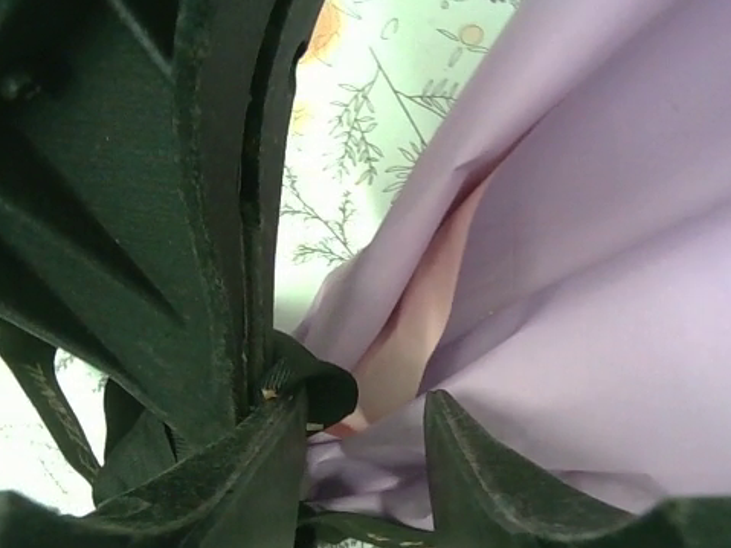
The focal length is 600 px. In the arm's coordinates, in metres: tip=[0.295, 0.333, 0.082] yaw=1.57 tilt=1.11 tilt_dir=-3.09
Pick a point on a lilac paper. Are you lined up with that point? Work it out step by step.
Lilac paper: at (649, 335)
Going straight down, the gripper lands at: (370, 408)
Offset right in the picture ≈ 0.070 m
Offset up in the picture ≈ 0.014 m
Picture right, in the arm's axes = (cos(yaw), sin(yaw)) = (cos(1.57), sin(1.57)) = (0.001, 1.000)
Picture up, in the arm's axes = (-sin(yaw), cos(yaw)) = (-1.000, 0.001)
Move = offset right * picture right + offset up * picture up = 0.070 * (0.001, 1.000) + 0.014 * (-1.000, 0.001) = (-0.014, 0.070) m
New position = tip + move = (0.295, 0.333) + (-0.014, 0.070) = (0.281, 0.403) m
Distance to move = sqrt((-0.014)^2 + 0.070^2) = 0.071 m
Lined up (within 0.02 m)? 0.071 >= 0.02, so no
